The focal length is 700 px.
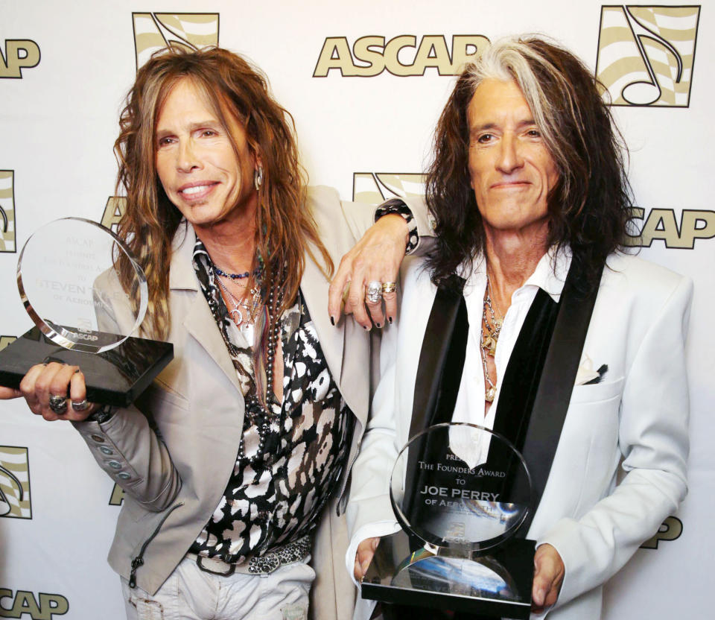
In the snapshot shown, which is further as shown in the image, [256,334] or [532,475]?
[256,334]

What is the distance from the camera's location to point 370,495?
4.17ft

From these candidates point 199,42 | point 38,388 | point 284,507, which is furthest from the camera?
point 199,42

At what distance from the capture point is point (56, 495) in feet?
6.29

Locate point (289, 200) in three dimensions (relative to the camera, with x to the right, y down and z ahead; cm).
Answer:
(-14, -22, 142)

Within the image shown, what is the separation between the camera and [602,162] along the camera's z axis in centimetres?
122

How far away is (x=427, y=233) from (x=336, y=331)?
10.3 inches

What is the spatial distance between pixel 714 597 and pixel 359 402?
1.06 meters

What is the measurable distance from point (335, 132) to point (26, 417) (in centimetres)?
112

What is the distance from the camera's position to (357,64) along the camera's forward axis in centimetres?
160

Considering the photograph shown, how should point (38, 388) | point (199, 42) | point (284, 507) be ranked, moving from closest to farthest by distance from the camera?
point (38, 388) < point (284, 507) < point (199, 42)

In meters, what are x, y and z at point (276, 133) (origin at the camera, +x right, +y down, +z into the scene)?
(-0.17, -0.36, 1.43)

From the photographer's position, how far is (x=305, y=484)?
1353mm

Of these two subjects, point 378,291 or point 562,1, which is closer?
point 378,291

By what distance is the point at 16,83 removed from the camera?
5.71 feet

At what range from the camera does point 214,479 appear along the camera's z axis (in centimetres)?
131

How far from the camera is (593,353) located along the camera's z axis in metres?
1.15

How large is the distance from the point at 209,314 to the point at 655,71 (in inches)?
42.6

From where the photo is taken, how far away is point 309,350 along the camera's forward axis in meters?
1.35

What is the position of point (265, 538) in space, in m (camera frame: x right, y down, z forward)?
(-0.18, 0.44, 1.35)

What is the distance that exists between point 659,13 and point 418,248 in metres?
0.76

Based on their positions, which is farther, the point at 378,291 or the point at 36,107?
the point at 36,107

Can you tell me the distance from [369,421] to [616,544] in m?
0.52
